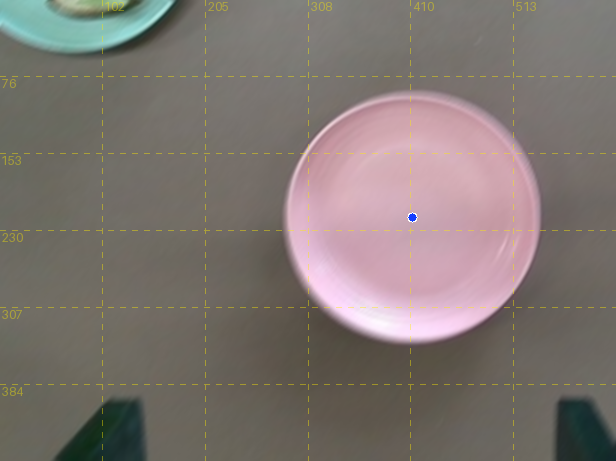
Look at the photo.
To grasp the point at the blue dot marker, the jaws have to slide right.
